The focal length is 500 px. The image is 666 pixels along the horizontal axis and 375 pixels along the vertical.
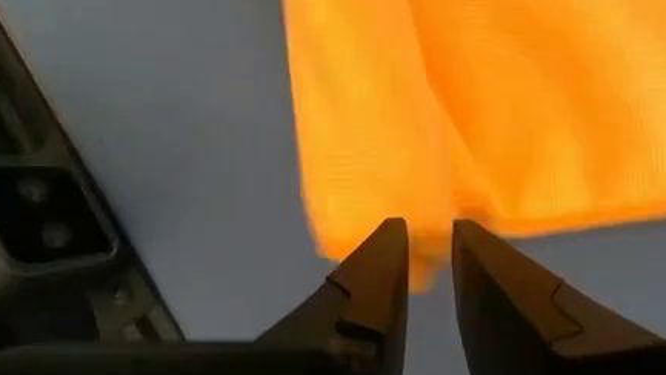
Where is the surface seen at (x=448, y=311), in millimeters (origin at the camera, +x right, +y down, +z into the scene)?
(39, 42, 169)

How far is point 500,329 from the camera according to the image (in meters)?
0.072

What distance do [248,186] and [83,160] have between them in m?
0.076

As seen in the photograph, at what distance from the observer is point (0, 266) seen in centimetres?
17.4

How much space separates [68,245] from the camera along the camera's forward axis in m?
0.192

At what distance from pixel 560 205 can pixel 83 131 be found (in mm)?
190

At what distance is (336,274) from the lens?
7.8cm

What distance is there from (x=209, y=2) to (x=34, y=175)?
9.5 cm

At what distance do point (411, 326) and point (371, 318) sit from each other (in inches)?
4.51

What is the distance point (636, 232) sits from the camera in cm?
15.1

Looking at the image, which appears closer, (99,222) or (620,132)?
(620,132)

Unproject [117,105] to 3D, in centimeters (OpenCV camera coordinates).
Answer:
(-8.8, -3.4, 21.3)

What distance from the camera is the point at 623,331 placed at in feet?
0.195

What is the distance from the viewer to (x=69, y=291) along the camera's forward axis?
194 millimetres

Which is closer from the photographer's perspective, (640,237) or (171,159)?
(640,237)

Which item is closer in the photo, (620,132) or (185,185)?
(620,132)

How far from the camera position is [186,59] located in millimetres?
204

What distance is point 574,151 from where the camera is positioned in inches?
6.02

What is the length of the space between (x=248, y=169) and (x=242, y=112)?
0.022 metres

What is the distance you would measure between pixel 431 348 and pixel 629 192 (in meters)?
0.082

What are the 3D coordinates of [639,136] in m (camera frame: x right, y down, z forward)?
(0.095, -0.016, 0.146)
